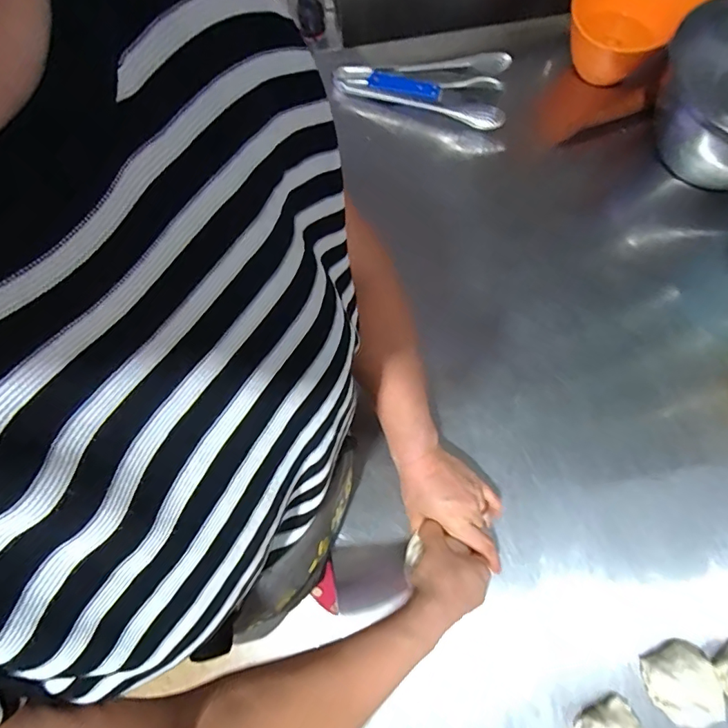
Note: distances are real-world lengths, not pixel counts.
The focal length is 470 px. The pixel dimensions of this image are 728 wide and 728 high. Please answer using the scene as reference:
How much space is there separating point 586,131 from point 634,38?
0.155m

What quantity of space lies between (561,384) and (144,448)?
21.47 inches

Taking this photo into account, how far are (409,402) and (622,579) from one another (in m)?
0.332

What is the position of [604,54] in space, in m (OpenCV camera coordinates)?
(0.351, -0.452, 0.686)

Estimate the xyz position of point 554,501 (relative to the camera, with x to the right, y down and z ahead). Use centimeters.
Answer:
(22.8, 16.4, 56.1)

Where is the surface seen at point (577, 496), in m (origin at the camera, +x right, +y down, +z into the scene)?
(0.256, 0.159, 0.562)

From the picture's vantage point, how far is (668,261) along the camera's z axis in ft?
2.404

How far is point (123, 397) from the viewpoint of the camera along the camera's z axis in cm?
18.0

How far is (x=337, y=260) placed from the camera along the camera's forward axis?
32.7cm

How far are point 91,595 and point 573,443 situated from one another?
0.548 m

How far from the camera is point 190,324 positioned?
19.8 cm

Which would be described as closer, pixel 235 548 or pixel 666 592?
pixel 235 548

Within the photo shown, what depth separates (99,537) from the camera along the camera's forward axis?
0.171 metres

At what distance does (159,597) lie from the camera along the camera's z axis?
0.655ft

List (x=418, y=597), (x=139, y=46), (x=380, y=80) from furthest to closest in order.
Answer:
(x=380, y=80)
(x=418, y=597)
(x=139, y=46)

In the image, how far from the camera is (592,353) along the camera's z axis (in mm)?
620

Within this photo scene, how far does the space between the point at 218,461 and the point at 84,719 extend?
0.134 m

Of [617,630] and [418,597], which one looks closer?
[418,597]

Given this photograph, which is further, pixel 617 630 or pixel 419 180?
pixel 419 180

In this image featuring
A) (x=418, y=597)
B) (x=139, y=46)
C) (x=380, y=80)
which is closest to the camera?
(x=139, y=46)

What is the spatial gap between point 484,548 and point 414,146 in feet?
1.973

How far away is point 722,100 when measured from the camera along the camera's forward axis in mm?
679

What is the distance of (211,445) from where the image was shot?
0.213 meters
